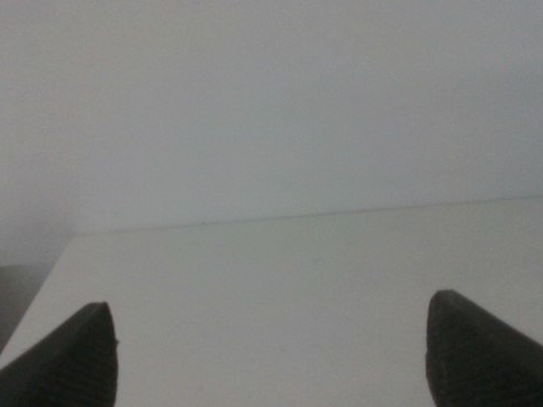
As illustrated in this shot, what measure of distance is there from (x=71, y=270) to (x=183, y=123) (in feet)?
0.69

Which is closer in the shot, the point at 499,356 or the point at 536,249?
the point at 499,356

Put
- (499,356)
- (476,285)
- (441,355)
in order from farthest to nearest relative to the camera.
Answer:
(476,285) > (441,355) > (499,356)

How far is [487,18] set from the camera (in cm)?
59.8

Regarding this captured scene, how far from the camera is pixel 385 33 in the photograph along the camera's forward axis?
1.938 ft

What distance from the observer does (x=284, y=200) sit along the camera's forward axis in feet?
2.15

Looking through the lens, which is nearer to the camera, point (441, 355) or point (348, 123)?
point (441, 355)

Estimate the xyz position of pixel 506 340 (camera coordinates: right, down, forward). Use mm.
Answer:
(41, 24, 91)

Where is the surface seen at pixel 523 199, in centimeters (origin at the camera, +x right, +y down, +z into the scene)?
(32.9, -0.5, 68.2)

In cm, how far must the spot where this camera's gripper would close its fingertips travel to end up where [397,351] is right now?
32.2

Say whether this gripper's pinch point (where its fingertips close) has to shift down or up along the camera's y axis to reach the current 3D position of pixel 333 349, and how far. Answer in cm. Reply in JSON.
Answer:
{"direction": "down", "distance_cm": 8.7}

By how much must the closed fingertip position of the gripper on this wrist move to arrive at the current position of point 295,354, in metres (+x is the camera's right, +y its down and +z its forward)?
(0.019, 0.091, 0.295)

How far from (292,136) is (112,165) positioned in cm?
22.2

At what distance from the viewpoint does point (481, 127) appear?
646 millimetres

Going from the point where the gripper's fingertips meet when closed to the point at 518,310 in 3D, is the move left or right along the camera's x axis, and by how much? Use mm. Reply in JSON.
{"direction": "right", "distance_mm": 214}

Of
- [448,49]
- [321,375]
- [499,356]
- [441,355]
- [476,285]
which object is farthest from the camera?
[448,49]

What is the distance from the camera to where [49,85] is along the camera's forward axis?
578 millimetres

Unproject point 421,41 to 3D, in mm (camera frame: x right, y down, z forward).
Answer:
(173, -187, 599)

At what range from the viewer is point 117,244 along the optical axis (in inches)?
24.64

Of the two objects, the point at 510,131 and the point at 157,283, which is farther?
the point at 510,131

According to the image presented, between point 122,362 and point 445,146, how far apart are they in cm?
45.9

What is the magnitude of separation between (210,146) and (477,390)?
54.7cm

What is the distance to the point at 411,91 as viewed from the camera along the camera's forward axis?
62.0cm

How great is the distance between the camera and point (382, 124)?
2.071 ft

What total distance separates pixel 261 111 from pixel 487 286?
30.9cm

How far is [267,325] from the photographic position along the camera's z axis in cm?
45.2

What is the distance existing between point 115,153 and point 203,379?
32.5cm
